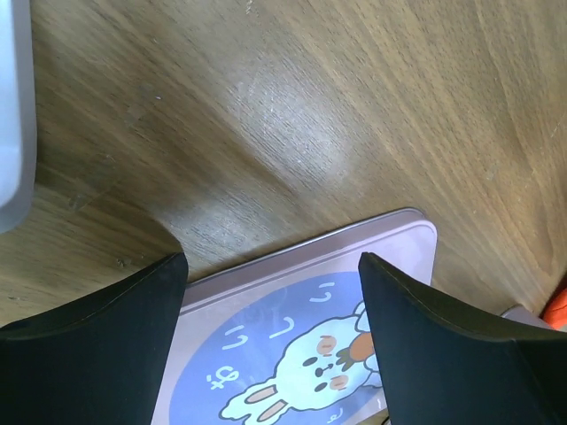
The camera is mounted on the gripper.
Query: Let me know whether pixel (373, 266) is farther from the camera than 300 millimetres.
A) Yes
B) No
Result: B) No
Query: Tell me which of pixel (283, 367) and pixel (392, 146) sits nearer to the lens.
A) pixel (392, 146)
B) pixel (283, 367)
Result: A) pixel (392, 146)
Query: For this image, determine the depth of pixel (263, 13).
A) 207 millimetres
B) 118 millimetres
Result: B) 118 millimetres
Query: In terms of distance to the camera, which is greater: pixel (289, 117) or pixel (12, 112)?
A) pixel (289, 117)
B) pixel (12, 112)
Result: A) pixel (289, 117)
Query: In three-dimensional space, how far apart are pixel (372, 72) and pixel (12, 112)?
A) 125 millimetres
B) 81 millimetres
Result: A) 125 millimetres
